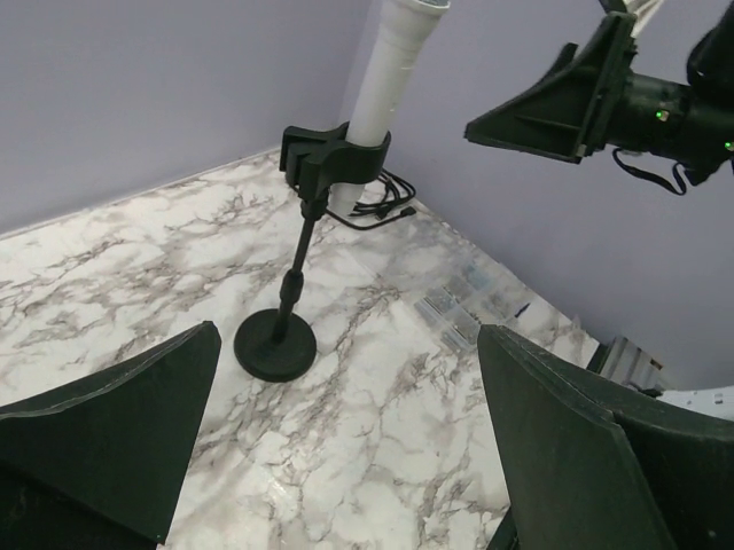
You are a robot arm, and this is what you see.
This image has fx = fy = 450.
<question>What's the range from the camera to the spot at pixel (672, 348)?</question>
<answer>79.0 centimetres</answer>
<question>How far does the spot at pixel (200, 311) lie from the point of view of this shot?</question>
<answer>61.0 centimetres</answer>
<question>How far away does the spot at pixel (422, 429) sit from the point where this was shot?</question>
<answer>59.5 centimetres</answer>
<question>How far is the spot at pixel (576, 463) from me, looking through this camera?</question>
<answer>8.2 centimetres</answer>
